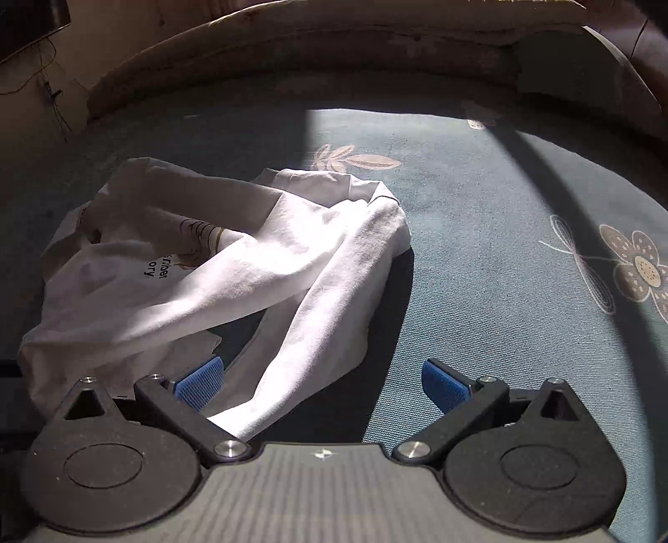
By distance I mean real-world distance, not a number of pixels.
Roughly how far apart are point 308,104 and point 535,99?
501 mm

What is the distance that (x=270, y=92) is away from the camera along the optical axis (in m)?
0.59

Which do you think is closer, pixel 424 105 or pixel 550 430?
pixel 550 430

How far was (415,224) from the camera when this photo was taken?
0.948 ft

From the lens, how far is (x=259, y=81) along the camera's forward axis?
66.9 cm

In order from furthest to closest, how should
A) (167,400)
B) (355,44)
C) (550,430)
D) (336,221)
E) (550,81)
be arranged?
(355,44)
(550,81)
(336,221)
(167,400)
(550,430)

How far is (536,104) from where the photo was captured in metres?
0.46

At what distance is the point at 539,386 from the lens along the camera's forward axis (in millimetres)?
181

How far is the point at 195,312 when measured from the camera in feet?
0.65

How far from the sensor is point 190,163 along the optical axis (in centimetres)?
43.7

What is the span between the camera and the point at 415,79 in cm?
56.0

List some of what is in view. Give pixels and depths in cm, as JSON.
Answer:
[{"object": "long sleeve-like strip", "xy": [317, 334], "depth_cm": 19.2}]

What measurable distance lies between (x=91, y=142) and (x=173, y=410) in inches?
42.57

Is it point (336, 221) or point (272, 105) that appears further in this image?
point (272, 105)

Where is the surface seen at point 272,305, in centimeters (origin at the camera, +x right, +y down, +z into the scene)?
(-3.5, 1.1, 21.7)

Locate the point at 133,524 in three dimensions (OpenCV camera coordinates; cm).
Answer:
(-3.0, 3.7, 3.2)

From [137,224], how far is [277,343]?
255 millimetres

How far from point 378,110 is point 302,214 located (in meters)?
0.31
